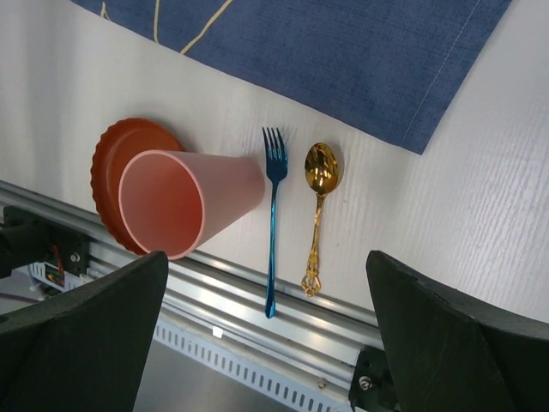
[request] Is the tool tip closer to the plate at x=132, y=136 or the spoon?
[reply] Should be the spoon.
[request] What's the approach distance from the fingertips to the fork, in mm?
[reply] Roughly 185 mm.
[request] does the gripper's pointing line pass within 51 mm of the fork
Answer yes or no.
[reply] No
